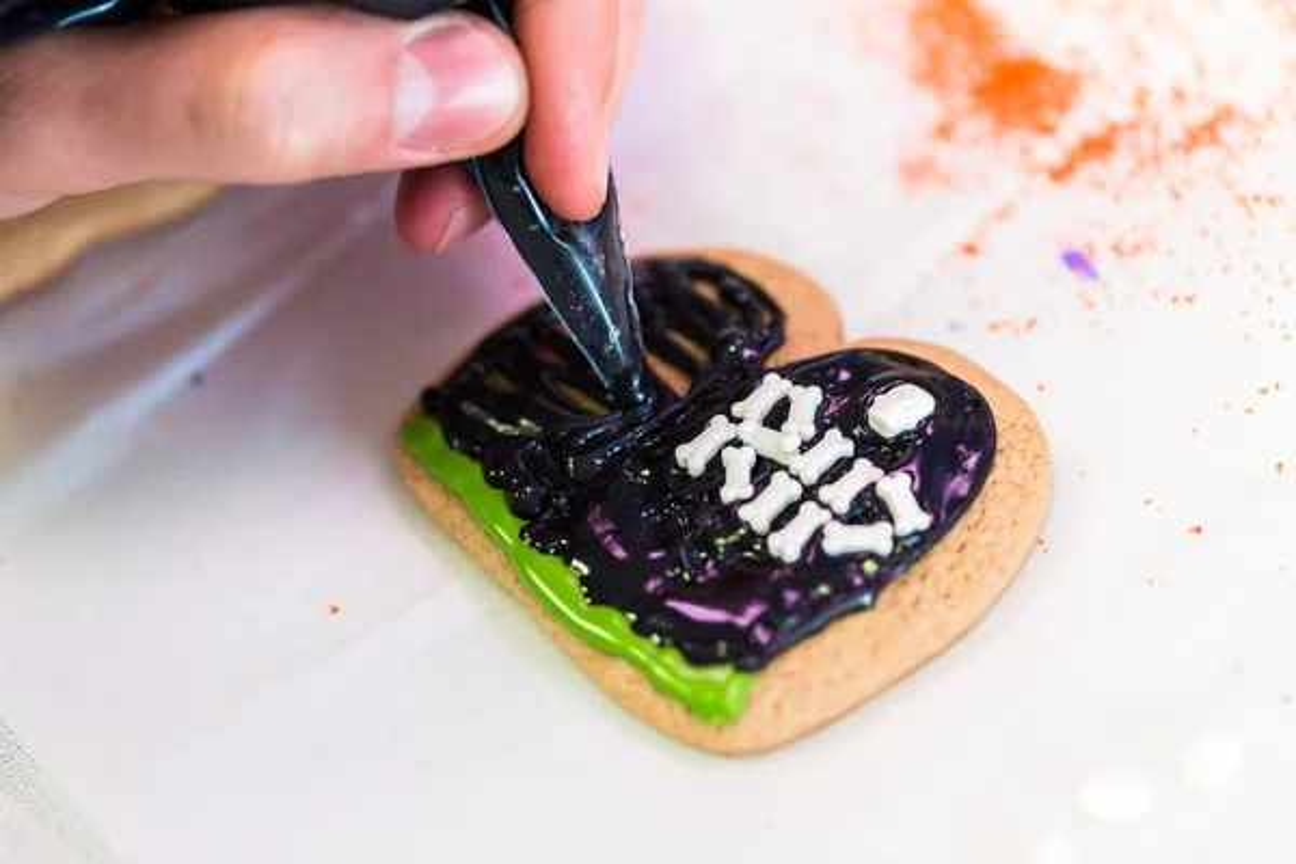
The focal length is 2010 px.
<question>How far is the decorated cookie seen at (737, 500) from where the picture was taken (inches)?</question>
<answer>9.6 in</answer>
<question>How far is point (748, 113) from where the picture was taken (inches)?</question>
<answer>12.6 in</answer>
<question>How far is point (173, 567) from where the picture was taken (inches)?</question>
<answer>10.5 in</answer>
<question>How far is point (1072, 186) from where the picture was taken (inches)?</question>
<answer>11.6 in</answer>
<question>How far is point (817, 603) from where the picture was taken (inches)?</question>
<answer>9.2 in</answer>
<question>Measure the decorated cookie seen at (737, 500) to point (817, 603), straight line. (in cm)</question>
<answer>1.7 cm</answer>
